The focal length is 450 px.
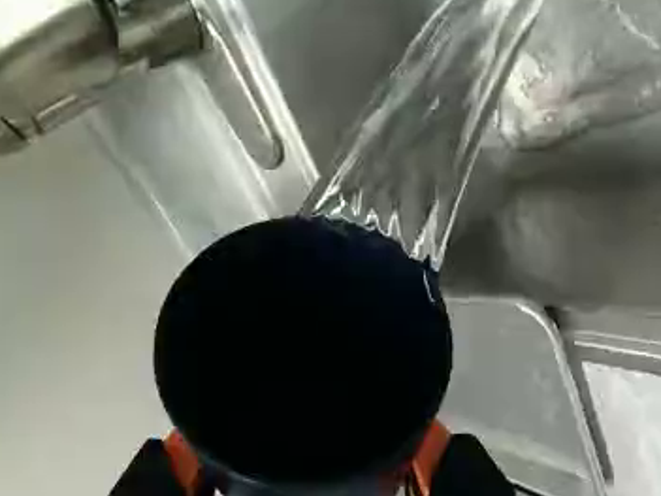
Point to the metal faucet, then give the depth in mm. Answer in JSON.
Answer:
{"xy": [21, 23], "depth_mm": 146}

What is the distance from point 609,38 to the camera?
1.342 ft

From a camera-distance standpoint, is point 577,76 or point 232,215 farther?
point 232,215

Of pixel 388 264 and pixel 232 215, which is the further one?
pixel 232 215

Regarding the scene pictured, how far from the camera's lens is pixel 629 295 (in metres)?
0.288

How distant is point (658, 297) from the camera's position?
27.8cm

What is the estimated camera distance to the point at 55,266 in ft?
1.361

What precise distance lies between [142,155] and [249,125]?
112mm

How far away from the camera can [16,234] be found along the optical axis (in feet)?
1.301

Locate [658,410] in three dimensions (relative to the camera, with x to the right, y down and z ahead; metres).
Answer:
(0.221, 0.109, 0.297)

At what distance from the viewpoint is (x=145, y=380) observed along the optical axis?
462 mm

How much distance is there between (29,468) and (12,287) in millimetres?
176

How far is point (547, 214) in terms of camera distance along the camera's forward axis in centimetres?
39.7

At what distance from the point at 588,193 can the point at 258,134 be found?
0.281m

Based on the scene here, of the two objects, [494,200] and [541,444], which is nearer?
[541,444]

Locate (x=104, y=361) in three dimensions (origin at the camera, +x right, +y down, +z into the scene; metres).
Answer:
(-0.233, 0.115, 0.437)

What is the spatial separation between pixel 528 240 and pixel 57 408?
1.498 ft

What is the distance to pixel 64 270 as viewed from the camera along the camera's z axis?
0.420 m
